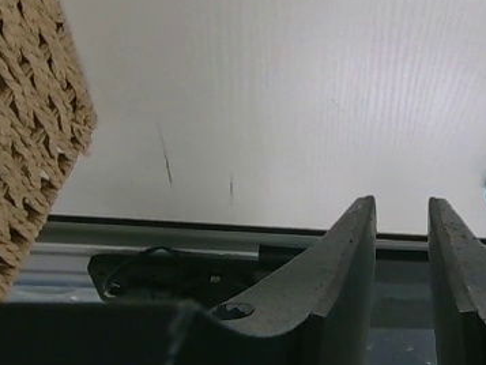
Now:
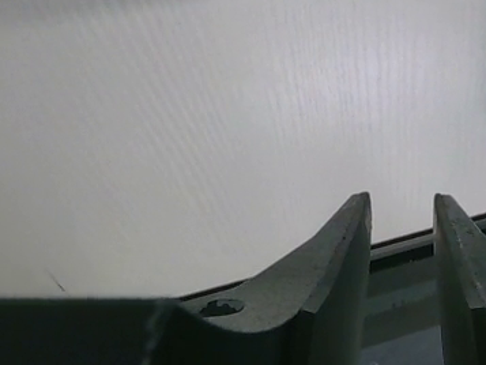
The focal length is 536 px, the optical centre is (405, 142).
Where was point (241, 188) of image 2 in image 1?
[409, 154]
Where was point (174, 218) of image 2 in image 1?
[347, 161]
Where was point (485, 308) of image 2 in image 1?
on the gripper
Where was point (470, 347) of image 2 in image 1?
on the gripper
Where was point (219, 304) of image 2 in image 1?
on the gripper
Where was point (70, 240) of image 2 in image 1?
[264, 151]
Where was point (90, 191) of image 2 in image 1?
[305, 118]
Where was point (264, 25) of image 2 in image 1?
out of view
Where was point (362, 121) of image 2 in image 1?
out of view
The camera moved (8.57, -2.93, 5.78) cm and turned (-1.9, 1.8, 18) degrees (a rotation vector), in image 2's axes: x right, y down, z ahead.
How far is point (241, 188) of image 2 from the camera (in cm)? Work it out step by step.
Same point in image 1: (409, 154)
Lens distortion: small
Corrected for the turn = (409, 154) rotated by (1.9, -1.8, -18) degrees = (393, 137)
Parallax in x = 393 − 241 = 152 px
Pixels from centre = 393 − 405 = -12 px
Depth = (focal length × move right − pixels from centre × move ahead) / parallax = (536 × 8.57 − (-12) × 5.78) / 152 = (4593.52 − (-69.36)) / 152 = 4662.88 / 152 = 30.7 cm
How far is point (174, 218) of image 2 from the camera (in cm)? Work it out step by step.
Same point in image 1: (347, 161)
Lens distortion: small
Corrected for the turn = (347, 161) rotated by (1.9, -1.8, -18) degrees = (336, 163)
Parallax in x = 336 − 174 = 162 px
Pixels from centre = 336 − 405 = -69 px
Depth = (focal length × move right − pixels from centre × move ahead) / parallax = (536 × 8.57 − (-69) × 5.78) / 162 = (4593.52 − (-398.82)) / 162 = 4992.34 / 162 = 30.8 cm
